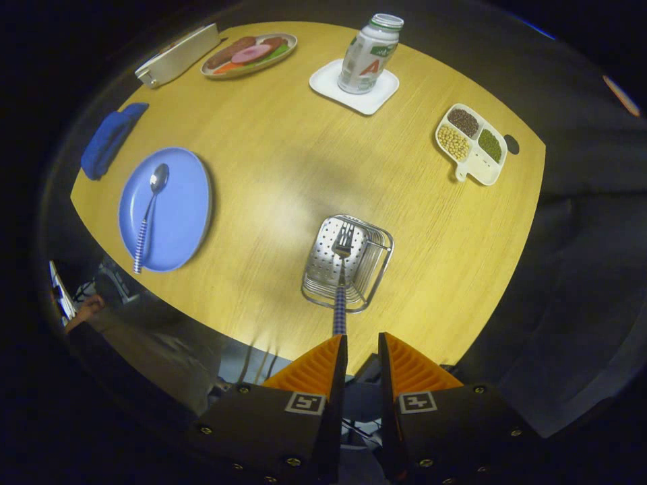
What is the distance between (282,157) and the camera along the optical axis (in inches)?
11.58

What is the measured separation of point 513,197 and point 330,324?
45.1cm

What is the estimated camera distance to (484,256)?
326 mm

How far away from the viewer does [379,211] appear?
307 mm

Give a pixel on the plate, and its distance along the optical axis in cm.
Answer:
(182,209), 28.5 cm

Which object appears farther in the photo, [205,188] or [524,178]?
[524,178]

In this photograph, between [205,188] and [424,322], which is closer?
[205,188]

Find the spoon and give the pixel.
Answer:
[159,178]

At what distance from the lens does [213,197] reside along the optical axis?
294 millimetres

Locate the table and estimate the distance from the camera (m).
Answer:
(280, 168), 0.296 m

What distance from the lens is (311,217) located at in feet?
0.995

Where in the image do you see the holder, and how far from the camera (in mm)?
(371, 269), 312 mm

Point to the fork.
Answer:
(340, 269)

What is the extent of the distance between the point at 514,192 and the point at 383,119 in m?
0.316

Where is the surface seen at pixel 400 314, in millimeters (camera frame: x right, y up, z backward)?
(122, -136, -325)

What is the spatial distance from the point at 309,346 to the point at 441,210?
331mm

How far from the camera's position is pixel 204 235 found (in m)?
0.282

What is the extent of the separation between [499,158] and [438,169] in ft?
0.510

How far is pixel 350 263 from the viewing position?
0.312 metres

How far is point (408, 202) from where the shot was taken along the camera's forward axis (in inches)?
12.16

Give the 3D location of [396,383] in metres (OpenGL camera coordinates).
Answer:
(0.030, -0.074, -0.077)
